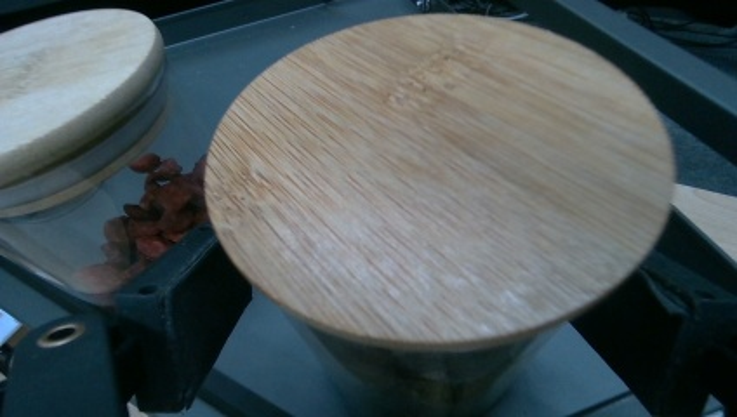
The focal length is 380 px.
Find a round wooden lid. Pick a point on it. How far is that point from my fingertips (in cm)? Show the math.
Where the fingertips would meet: pixel (397, 230), depth ≈ 11.2 cm
Round wooden lid: pixel (438, 179), depth ≈ 5.4 cm
Forward = object depth - fingertip depth = 5.4 - 11.2 = -5.8 cm
Right of the fingertips ≈ 0.1 cm
Down from the fingertips ≈ -1.1 cm
Straight-line distance = √(forward² + right² + down²) = √((-5.8)² + 0.1² + (-1.1)²) = 5.9 cm
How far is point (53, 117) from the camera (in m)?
0.073
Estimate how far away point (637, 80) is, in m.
0.121
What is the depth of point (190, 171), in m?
0.109
